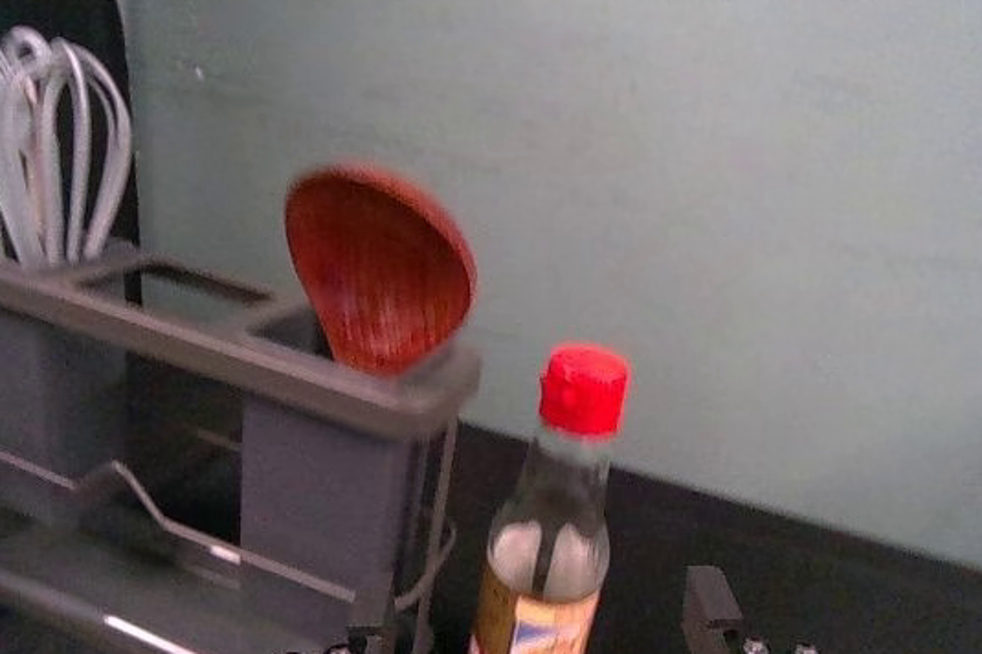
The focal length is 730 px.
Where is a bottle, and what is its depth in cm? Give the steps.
Location: (538, 621)
Opposite edges: (489, 531), (610, 553)
Apparent span = √((610 - 489)² + (553 - 531)²) = 123 px
True span ≈ 4.6 cm
Depth = focal length · true span / apparent span = 730 · 4.6 / 123 = 27.3 cm
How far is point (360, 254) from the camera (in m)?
0.21
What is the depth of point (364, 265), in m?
0.22
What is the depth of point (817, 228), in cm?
71.1
